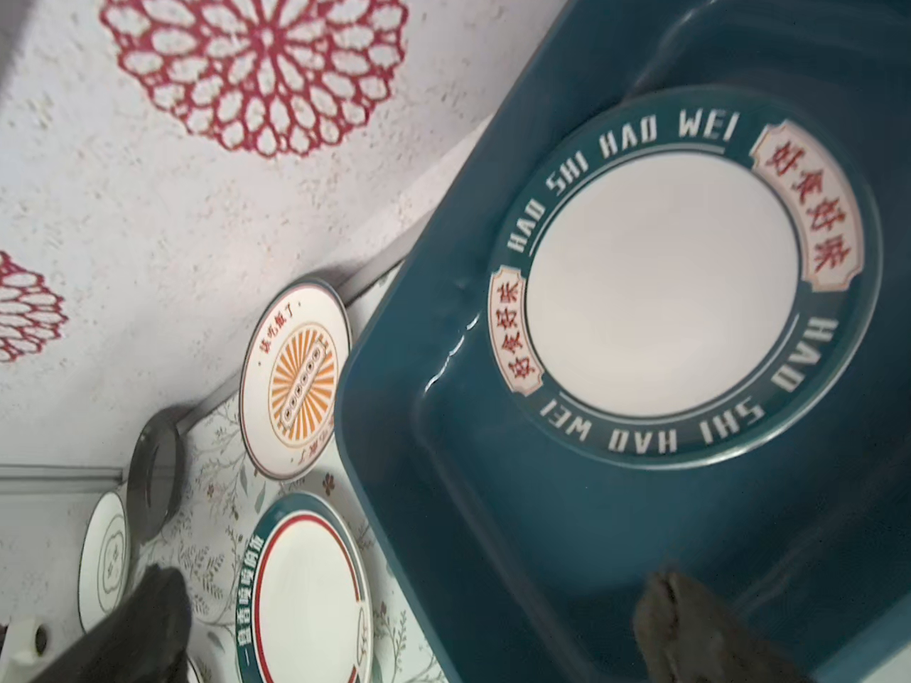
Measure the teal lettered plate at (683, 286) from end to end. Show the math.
Physical size ≈ 17.9 cm
Edge pixels: (548, 157), (817, 401)
Apparent size = √((817 - 548)² + (401 - 157)²) = 363 px
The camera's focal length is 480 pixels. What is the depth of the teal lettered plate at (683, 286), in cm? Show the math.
Distance from the camera = focal length × physical size / apparent size = 480 × 17.9 / 363 = 23.7 cm
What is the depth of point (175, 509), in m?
0.593
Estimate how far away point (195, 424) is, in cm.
60.7
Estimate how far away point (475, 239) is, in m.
0.305
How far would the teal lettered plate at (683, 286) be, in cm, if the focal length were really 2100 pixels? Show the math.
Distance from the camera = focal length × physical size / apparent size = 2100 × 17.9 / 363 = 103.6 cm
